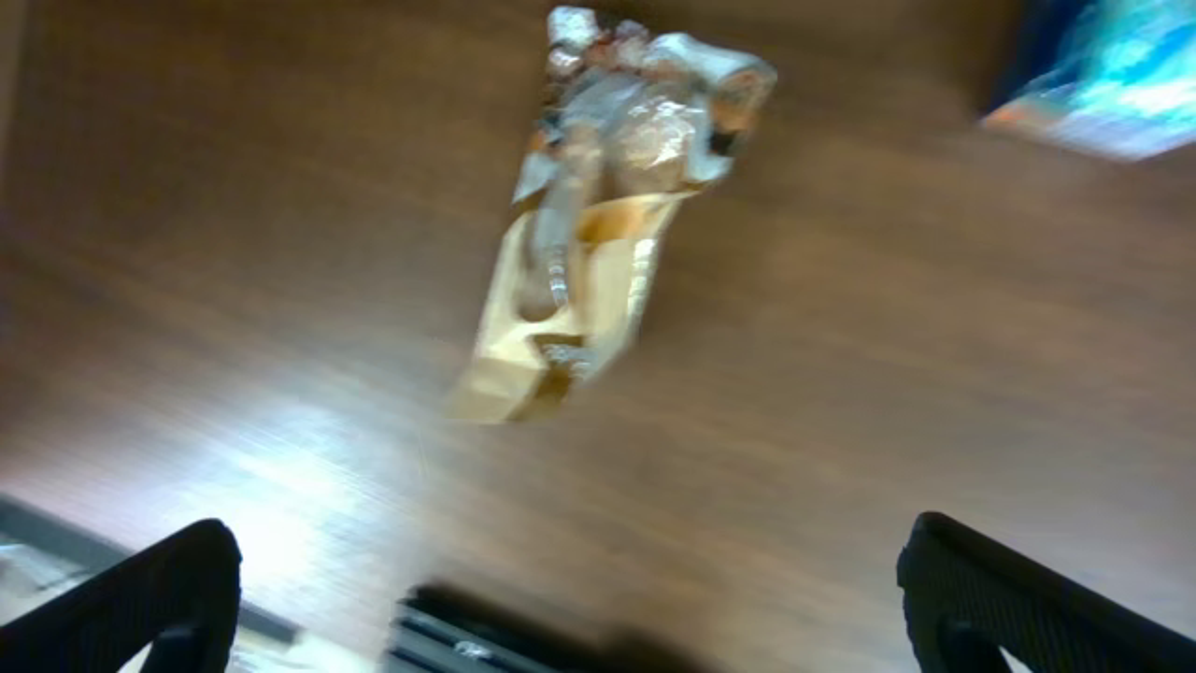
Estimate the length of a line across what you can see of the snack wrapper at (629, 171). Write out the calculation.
Real size ≈ 16.8 cm
Opposite edges: (574, 387), (665, 34)
Size in pixels = sqrt((665 - 574)^2 + (387 - 34)^2) = 365 px
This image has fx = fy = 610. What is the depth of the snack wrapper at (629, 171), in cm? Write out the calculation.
Depth = focal length * real size / size in pixels = 610 * 16.8 / 365 = 28.1 cm
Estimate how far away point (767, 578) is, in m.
0.33
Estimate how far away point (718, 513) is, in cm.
32.8
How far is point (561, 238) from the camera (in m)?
0.29
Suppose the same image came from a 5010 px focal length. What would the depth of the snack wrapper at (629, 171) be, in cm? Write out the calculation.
Depth = focal length * real size / size in pixels = 5010 * 16.8 / 365 = 230.6 cm
